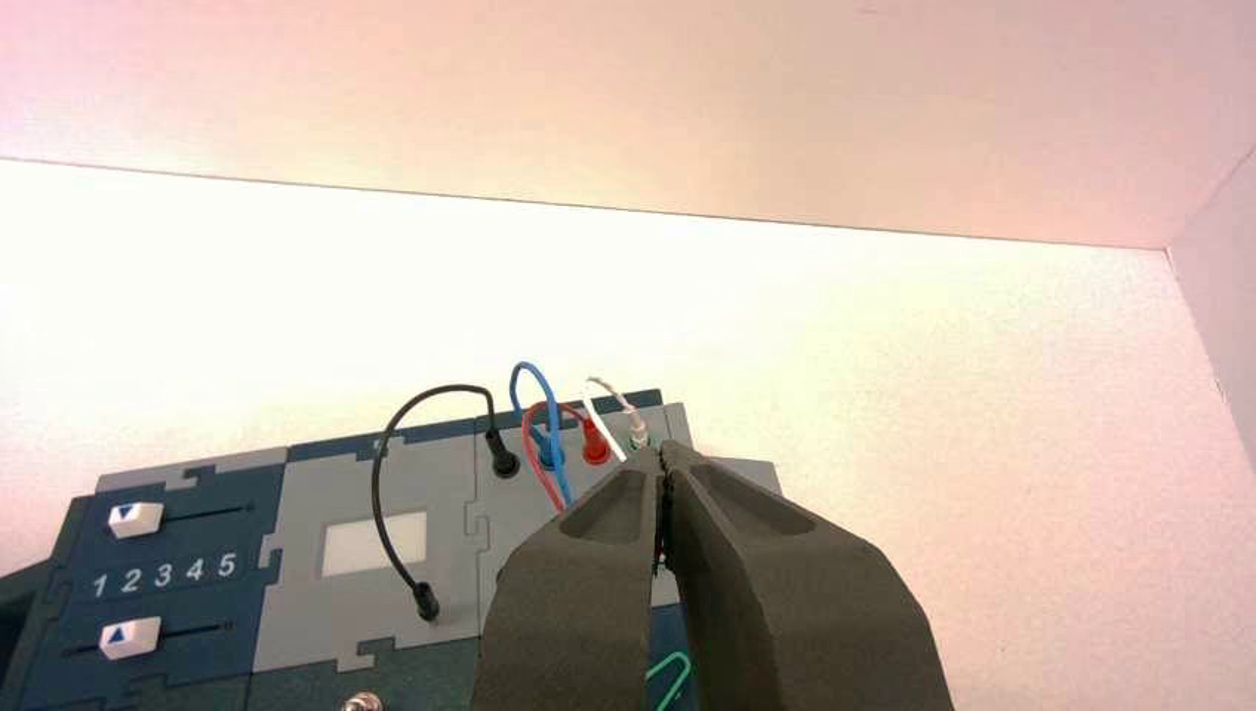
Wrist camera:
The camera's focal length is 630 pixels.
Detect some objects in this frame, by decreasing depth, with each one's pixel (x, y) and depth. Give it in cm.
- black cable: [505, 462], 31.2 cm
- gray puzzle task board: [276, 508], 30.9 cm

